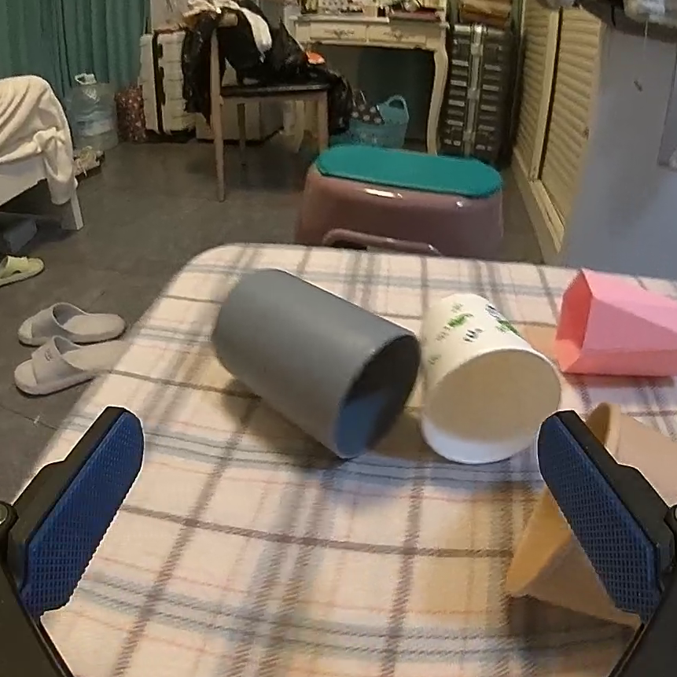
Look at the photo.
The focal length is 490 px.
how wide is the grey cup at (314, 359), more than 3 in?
No.
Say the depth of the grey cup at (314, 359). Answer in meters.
0.22 m.
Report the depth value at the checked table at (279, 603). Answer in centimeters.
17 cm.
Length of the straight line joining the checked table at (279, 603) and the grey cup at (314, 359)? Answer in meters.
0.11 m.
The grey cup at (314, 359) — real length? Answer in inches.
5 in.
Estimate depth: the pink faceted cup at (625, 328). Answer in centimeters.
26 cm.
